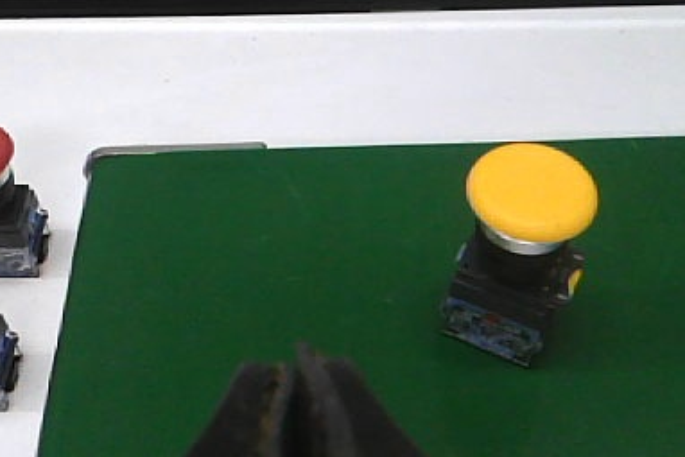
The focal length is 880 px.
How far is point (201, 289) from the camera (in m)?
0.337
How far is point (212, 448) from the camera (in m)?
0.091
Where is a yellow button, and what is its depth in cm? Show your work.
Pixel: (528, 189)
Edges: (467, 193), (596, 193)
Span in pixels = 596 - 467 = 129 px
Actual span ≈ 3.9 cm
Distance = focal length * actual span / span in pixels = 880 * 3.9 / 129 = 26.6 cm
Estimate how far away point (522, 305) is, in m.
0.290
